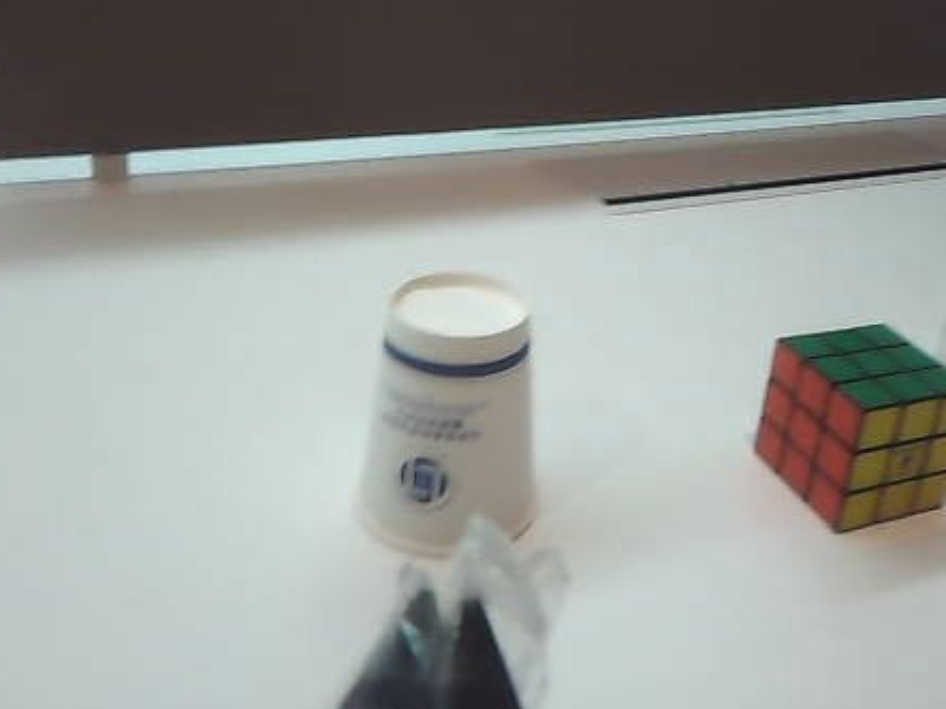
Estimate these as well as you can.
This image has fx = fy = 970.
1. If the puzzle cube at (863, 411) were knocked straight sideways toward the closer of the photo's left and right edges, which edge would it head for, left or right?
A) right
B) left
A) right
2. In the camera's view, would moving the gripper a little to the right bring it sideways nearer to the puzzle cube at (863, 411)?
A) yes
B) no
A) yes
